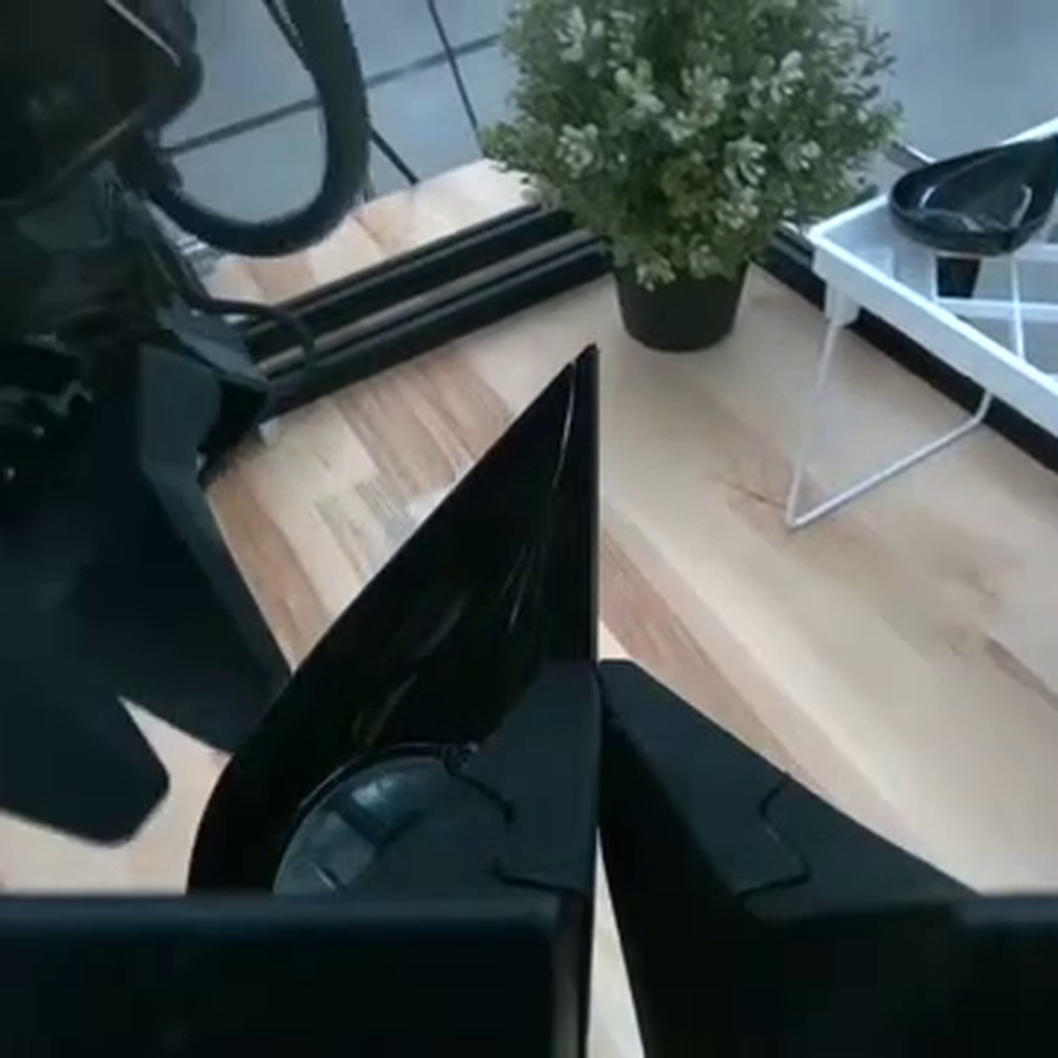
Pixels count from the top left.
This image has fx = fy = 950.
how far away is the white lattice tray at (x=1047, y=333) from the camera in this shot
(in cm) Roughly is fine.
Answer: About 30 cm.
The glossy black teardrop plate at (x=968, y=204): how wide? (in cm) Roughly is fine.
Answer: About 6 cm.
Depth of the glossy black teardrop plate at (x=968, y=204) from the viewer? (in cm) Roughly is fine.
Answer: About 33 cm.
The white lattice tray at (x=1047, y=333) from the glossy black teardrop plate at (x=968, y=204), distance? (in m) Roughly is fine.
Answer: About 0.06 m.
